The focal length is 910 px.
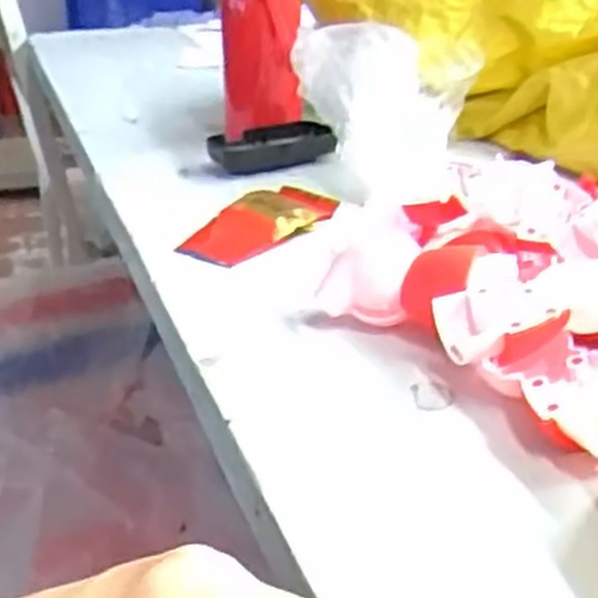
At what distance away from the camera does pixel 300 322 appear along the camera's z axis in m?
0.510

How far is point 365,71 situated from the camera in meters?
0.724

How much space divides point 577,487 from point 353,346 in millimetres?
153

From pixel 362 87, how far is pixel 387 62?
3.6 centimetres

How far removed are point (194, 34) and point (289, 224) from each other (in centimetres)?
84.0

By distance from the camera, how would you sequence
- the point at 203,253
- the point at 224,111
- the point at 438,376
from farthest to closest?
1. the point at 224,111
2. the point at 203,253
3. the point at 438,376

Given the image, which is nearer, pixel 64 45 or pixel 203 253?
pixel 203 253

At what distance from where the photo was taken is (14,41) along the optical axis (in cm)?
133.6

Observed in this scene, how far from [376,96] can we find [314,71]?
57 millimetres

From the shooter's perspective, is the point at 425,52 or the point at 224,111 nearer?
the point at 425,52

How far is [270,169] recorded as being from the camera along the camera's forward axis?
0.776 meters

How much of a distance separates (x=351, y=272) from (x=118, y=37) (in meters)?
1.018

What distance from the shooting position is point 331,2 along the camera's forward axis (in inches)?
32.79

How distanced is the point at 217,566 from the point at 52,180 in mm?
1507

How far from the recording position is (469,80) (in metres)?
0.750

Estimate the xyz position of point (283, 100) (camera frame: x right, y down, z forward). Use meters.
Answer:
(-0.015, -0.190, 0.861)

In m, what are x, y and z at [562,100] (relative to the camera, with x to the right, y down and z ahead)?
(0.219, -0.165, 0.738)

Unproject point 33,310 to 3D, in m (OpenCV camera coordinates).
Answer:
(-0.397, 0.016, 1.387)

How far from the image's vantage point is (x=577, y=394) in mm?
398

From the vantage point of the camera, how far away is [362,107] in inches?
29.54

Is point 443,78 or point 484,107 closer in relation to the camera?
point 443,78

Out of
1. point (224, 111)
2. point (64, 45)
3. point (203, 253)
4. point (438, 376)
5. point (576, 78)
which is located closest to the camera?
point (438, 376)

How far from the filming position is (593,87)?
711 millimetres
